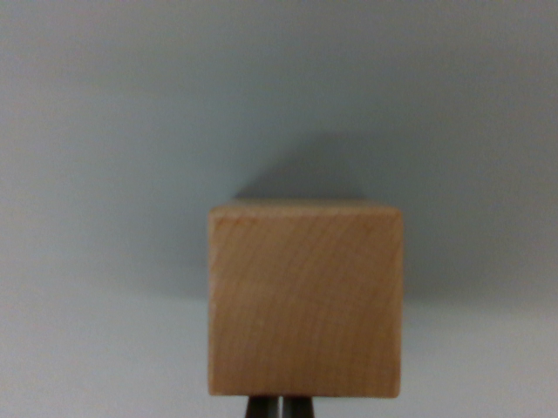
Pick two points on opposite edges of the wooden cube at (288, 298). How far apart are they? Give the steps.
Physical span: about 4.3 cm
Edges: (209, 298), (401, 298)
Span in the image = 401 - 209 = 192 px
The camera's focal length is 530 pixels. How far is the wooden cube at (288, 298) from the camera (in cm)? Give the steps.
Depth = focal length * physical span / span in the image = 530 * 4.3 / 192 = 11.9 cm
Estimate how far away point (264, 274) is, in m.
0.118
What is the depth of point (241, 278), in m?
0.118
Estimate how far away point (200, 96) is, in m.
0.157
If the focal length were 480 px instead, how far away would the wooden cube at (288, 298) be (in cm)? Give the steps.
Depth = focal length * physical span / span in the image = 480 * 4.3 / 192 = 10.8 cm
